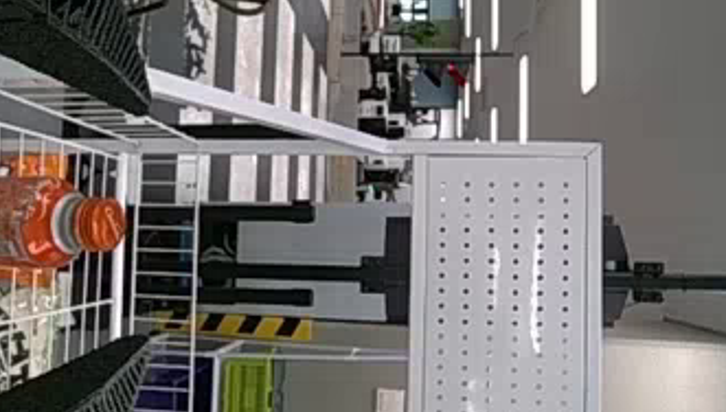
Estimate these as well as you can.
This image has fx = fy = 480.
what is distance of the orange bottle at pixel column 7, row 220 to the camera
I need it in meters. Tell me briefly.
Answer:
The orange bottle at pixel column 7, row 220 sits 0.298 meters from the camera.
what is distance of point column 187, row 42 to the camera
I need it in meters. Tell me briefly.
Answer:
Point column 187, row 42 sits 2.526 meters from the camera.
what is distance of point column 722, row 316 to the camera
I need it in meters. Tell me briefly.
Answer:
Point column 722, row 316 sits 2.235 meters from the camera.
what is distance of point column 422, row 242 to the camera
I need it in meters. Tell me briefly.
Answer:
Point column 422, row 242 sits 0.517 meters from the camera.
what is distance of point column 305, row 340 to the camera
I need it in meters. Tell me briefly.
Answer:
Point column 305, row 340 sits 2.146 meters from the camera.
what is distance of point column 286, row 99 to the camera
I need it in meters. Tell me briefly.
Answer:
Point column 286, row 99 sits 4.423 meters from the camera.
